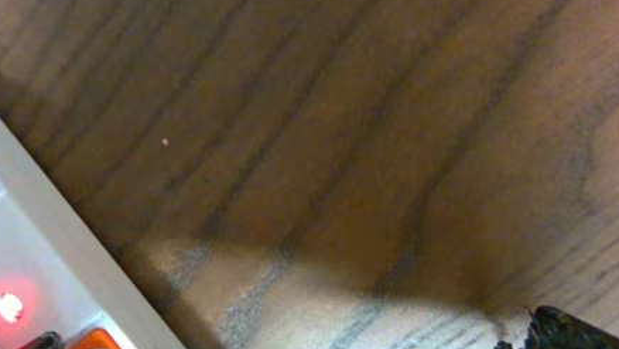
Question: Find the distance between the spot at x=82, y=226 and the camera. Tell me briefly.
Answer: I'd say 11.1 cm.

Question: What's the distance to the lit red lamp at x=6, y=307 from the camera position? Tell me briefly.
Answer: Around 9.4 cm.

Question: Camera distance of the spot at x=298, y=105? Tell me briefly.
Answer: Looks like 10.9 cm.

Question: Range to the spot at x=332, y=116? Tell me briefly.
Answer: Looks like 10.8 cm.

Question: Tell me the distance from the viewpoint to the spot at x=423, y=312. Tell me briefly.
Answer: Depth: 11.0 cm.

